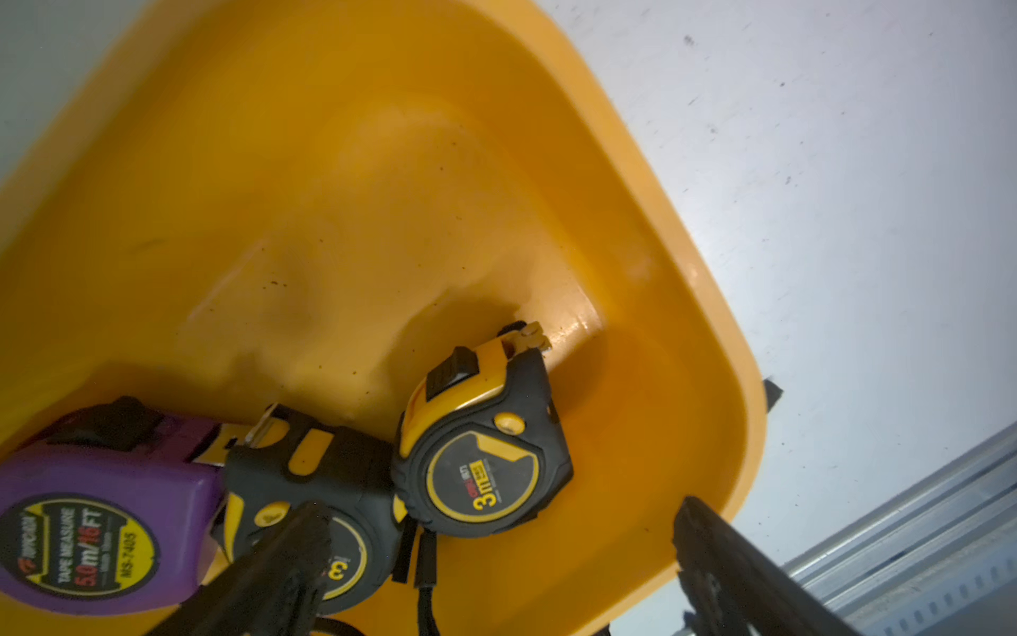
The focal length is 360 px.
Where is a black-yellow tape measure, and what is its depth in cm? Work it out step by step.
Location: (482, 465)
Endpoints: (459, 346), (493, 533)
Apparent size = √((493 - 459)² + (533 - 346)²) = 190 px
Physical size ≈ 6.5 cm
Distance from the camera = focal length × physical size / apparent size = 360 × 6.5 / 190 = 12.3 cm
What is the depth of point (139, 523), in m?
0.115
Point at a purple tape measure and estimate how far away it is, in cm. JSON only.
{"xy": [111, 491], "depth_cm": 11.1}
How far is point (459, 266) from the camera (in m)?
0.132
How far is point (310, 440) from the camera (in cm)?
13.1
